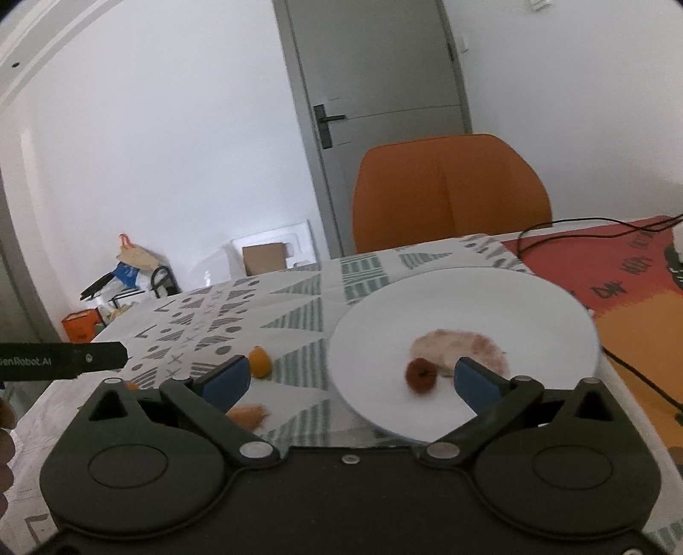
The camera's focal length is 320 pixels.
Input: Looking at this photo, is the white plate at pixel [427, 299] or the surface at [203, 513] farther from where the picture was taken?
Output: white plate at pixel [427, 299]
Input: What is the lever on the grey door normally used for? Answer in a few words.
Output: Opening the door
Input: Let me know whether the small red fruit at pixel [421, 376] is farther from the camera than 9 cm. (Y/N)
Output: Y
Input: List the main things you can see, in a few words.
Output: Plate, table, tablecloth, chair, door, cables, cardboard box
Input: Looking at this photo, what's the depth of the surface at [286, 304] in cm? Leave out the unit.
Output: 39.6
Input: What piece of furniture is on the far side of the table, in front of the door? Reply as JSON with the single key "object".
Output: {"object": "chair"}
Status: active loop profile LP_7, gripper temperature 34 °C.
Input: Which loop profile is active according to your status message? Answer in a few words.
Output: LP_7
